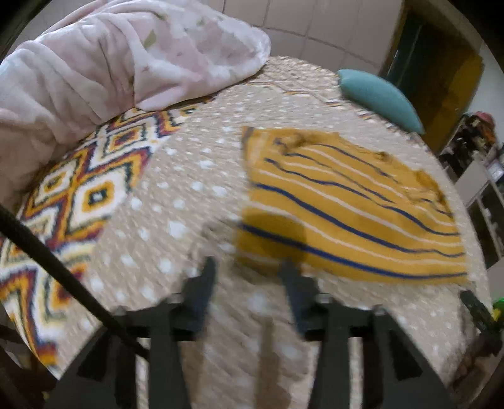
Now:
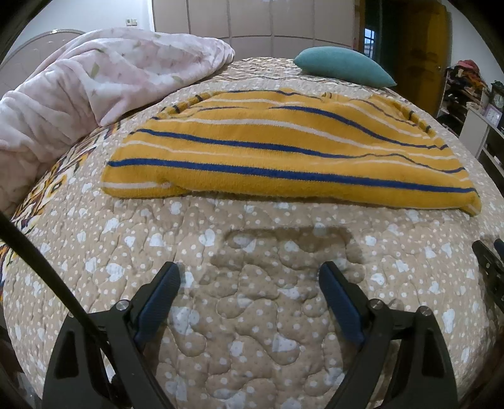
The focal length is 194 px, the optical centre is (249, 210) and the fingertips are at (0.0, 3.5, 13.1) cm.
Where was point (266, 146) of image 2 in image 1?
[373, 239]
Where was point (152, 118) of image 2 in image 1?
[266, 159]
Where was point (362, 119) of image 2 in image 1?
[424, 218]
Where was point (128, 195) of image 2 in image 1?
[272, 272]
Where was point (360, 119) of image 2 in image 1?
[423, 218]
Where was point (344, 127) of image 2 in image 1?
[415, 227]
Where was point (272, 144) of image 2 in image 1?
[377, 238]
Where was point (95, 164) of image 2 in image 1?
[174, 189]
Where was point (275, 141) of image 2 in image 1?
[379, 236]
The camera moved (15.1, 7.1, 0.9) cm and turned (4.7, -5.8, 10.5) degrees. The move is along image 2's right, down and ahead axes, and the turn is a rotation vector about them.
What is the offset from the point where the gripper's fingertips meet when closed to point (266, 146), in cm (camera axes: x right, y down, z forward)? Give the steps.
Match in image 1: (373, 239)
Lens distortion: too large to triangulate
Depth by eye ≈ 14.7 cm
Right of the camera ≈ 1.4 cm
Down from the camera ≈ -5.1 cm
From the fingertips = (right, down, depth) − fingertips = (1.4, -5.1, 14.7) − (0.0, 3.5, 13.1) = (1.4, -8.6, 1.6) cm
Between the fingers? no
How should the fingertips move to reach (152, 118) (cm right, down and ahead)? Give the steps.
Match in image 1: (266, 159)
Lens distortion: too large to triangulate
Depth by eye ≈ 19.5 cm
Right of the camera ≈ -11.8 cm
Down from the camera ≈ -11.3 cm
From the fingertips = (right, down, depth) − fingertips = (-11.8, -11.3, 19.5) − (0.0, 3.5, 13.1) = (-11.8, -14.8, 6.4) cm
Between the fingers? no
